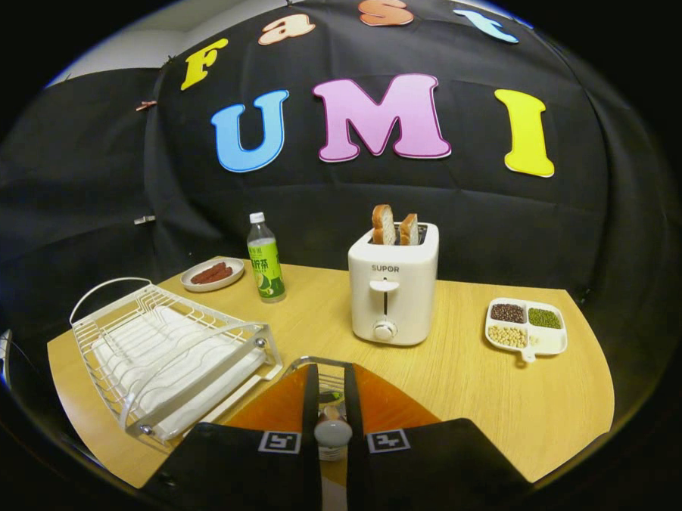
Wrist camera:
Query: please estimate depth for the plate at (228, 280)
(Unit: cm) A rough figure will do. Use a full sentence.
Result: From the lens, the plate at (228, 280) is about 58 centimeters away.
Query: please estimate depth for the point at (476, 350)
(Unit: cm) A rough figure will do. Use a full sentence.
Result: From the lens, the point at (476, 350) is about 31 centimeters away.
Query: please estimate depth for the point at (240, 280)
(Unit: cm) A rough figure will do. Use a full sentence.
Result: From the lens, the point at (240, 280) is about 63 centimeters away.
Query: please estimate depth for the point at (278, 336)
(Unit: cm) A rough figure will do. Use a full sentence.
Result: From the lens, the point at (278, 336) is about 38 centimeters away.
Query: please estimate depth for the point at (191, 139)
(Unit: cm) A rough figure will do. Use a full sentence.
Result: From the lens, the point at (191, 139) is about 73 centimeters away.
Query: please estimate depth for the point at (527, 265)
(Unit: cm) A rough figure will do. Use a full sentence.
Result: From the lens, the point at (527, 265) is about 54 centimeters away.
